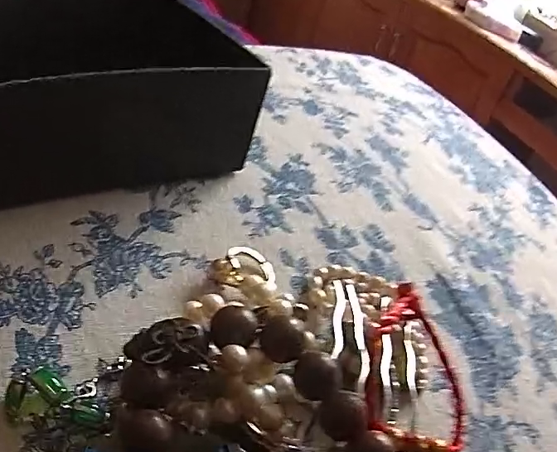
[request] depth from camera for point (x=509, y=355)
Roughly is fine.
[reply] About 217 mm.
[request] Is point (x=341, y=447) nearer to the camera than point (x=327, y=204), or the other way round?
[reply] Point (x=341, y=447).
[request] Does the camera see point (x=501, y=10) at a greater distance than point (x=124, y=411)?
[reply] Yes.
